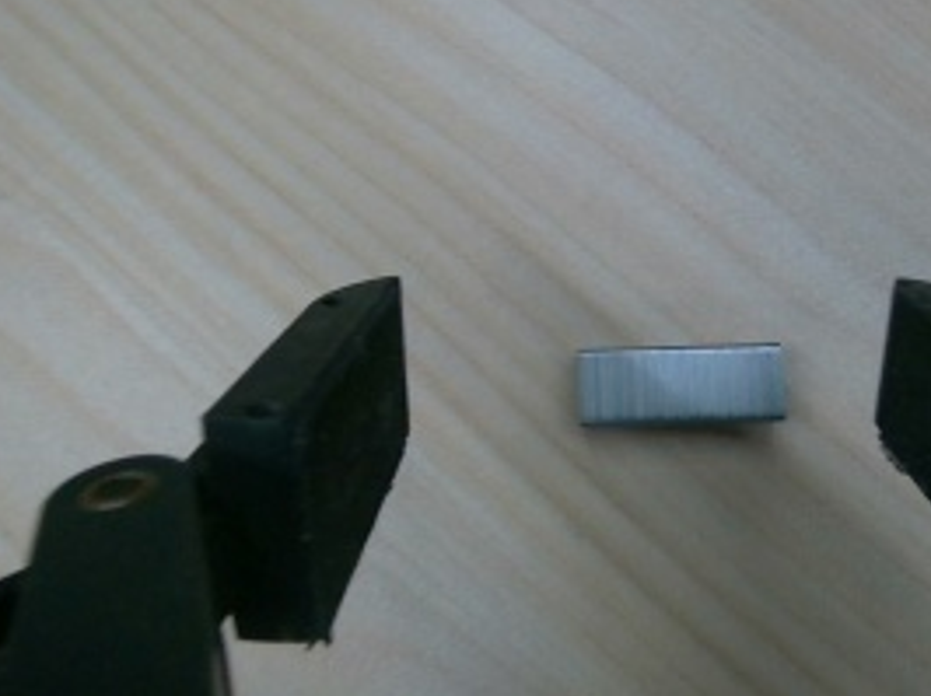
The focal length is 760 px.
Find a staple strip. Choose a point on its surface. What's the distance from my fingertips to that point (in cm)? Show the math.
Where the fingertips would meet: pixel (639, 337), depth ≈ 11.2 cm
Staple strip: pixel (680, 382), depth ≈ 12.6 cm
Forward = object depth - fingertip depth = 12.6 - 11.2 = 1.4 cm
Right of the fingertips ≈ 0.8 cm
Down from the fingertips ≈ 0.9 cm
Distance = sqrt(forward^2 + right^2 + down^2) = sqrt(1.4^2 + 0.8^2 + 0.9^2) = 1.8 cm
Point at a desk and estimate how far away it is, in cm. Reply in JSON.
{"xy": [365, 71], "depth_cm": 14.9}
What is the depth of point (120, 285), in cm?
14.5
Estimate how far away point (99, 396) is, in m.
0.142
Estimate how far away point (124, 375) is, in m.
0.142
